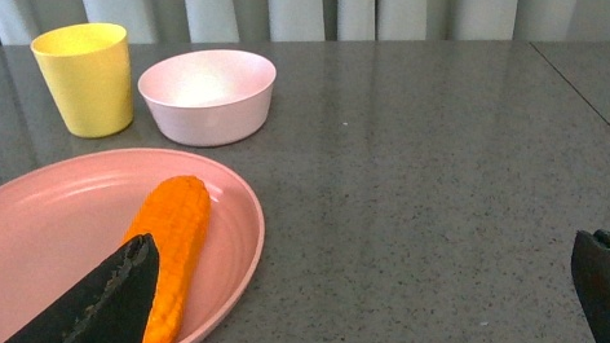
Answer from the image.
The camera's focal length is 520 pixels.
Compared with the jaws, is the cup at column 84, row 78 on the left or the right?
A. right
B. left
B. left
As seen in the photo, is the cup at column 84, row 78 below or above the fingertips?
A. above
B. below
A. above
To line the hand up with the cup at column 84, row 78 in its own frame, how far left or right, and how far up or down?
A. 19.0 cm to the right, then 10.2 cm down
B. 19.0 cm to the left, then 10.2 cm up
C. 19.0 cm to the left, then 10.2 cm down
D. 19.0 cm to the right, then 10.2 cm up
C. 19.0 cm to the left, then 10.2 cm down
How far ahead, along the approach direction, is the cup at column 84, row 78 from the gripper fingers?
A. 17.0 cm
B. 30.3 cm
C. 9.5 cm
B. 30.3 cm
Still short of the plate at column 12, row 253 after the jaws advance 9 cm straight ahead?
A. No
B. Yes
B. Yes
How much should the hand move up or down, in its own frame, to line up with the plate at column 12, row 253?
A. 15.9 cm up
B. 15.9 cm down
B. 15.9 cm down
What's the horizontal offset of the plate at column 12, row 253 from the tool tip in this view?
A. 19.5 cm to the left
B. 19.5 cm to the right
A. 19.5 cm to the left
